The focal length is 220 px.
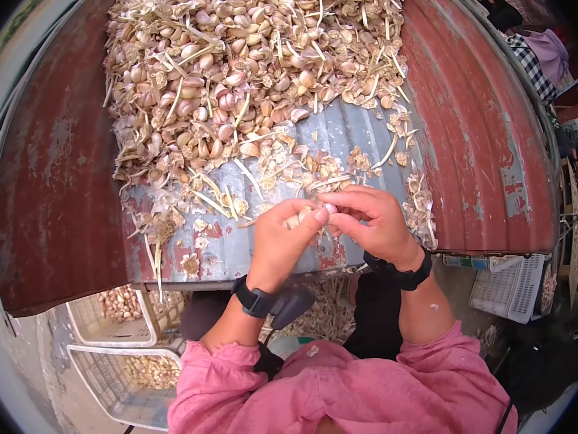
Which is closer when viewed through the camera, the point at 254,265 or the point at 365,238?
the point at 365,238

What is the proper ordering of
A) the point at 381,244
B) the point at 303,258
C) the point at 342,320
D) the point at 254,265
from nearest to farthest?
the point at 381,244, the point at 254,265, the point at 303,258, the point at 342,320

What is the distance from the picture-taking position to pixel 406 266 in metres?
0.237

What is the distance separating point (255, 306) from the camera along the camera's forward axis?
0.241 meters

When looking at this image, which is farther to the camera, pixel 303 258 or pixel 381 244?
pixel 303 258

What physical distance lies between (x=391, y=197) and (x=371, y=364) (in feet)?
0.777

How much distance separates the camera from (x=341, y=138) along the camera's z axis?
37.6 centimetres

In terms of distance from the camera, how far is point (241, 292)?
0.812 ft

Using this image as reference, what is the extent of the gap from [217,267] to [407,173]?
0.378 m

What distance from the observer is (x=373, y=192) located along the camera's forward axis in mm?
232

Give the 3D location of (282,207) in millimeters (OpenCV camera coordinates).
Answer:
(-8, -10, 255)

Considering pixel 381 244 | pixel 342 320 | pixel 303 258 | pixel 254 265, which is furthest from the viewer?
pixel 342 320

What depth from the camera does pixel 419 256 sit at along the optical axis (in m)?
0.234

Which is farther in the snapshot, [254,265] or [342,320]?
[342,320]

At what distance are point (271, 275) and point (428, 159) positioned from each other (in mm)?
360

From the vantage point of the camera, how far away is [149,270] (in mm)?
320

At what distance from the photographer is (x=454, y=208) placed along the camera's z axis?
0.310 metres

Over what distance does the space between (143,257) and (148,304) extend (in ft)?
0.755

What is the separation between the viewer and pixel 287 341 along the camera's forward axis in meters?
0.663

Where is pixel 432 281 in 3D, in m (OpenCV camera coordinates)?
(0.189, 0.085, 0.240)

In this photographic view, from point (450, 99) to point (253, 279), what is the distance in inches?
16.51

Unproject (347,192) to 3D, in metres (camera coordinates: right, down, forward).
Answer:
(0.064, -0.027, 0.236)

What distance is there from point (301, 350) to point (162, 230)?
0.368 m
